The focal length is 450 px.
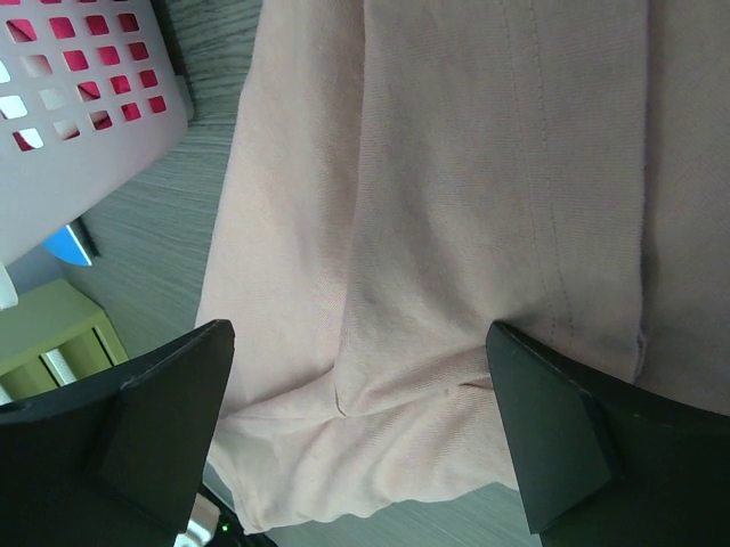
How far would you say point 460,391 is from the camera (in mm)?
165

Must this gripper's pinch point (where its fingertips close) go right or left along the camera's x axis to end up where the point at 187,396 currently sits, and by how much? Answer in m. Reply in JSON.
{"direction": "left", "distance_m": 0.042}

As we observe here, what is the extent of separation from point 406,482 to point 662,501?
0.172m

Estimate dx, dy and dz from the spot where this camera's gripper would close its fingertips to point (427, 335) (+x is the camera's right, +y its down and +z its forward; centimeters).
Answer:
(2.3, 0.3, 0.1)

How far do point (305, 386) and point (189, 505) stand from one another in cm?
11.7

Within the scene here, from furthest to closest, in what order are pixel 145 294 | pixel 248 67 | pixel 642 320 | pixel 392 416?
1. pixel 145 294
2. pixel 392 416
3. pixel 248 67
4. pixel 642 320

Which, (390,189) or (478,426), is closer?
(390,189)

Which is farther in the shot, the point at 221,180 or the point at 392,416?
the point at 221,180

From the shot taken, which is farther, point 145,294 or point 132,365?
point 145,294

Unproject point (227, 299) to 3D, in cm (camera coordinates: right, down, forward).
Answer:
(-7.4, 1.4, 23.6)

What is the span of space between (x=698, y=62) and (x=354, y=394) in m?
0.148

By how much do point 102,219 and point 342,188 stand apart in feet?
1.035

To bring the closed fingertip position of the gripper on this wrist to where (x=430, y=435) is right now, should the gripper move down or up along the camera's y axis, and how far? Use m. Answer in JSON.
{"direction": "down", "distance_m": 0.050}

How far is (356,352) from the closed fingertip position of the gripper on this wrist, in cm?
2.0

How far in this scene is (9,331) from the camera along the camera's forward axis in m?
0.526

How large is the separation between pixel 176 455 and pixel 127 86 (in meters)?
0.141

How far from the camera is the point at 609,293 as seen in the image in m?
0.110

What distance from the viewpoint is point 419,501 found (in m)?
0.250

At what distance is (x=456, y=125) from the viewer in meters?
0.114

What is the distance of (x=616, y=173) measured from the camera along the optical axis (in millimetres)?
99

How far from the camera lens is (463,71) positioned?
0.107m

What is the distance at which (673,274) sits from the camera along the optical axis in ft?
0.342

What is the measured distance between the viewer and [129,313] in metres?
0.475

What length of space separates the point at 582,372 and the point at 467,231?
0.048 m

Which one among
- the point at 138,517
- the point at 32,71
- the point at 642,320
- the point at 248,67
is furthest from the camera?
the point at 248,67

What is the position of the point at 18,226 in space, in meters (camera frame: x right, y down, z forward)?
(-0.115, -0.016, 0.146)

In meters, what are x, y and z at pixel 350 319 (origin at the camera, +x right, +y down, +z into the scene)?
(-0.006, 0.017, 0.160)
